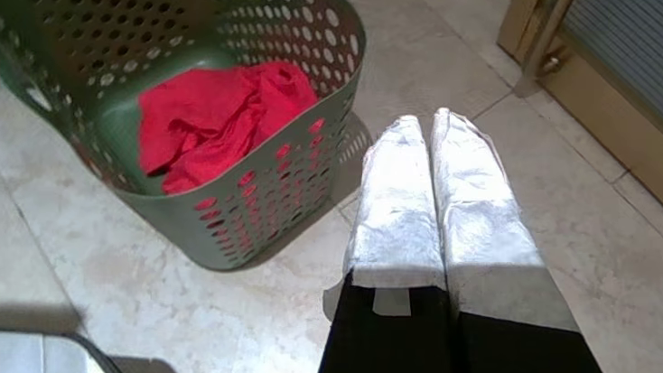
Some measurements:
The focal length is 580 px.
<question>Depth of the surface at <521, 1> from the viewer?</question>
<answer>It's about 0.779 meters away.</answer>
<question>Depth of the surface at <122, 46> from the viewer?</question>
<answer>It's about 0.784 meters away.</answer>
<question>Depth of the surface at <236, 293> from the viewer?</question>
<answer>It's about 0.723 meters away.</answer>
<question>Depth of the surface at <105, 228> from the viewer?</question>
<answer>It's about 0.762 meters away.</answer>
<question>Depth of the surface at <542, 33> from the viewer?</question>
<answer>It's about 0.683 meters away.</answer>
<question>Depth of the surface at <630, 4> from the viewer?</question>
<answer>It's about 0.633 meters away.</answer>
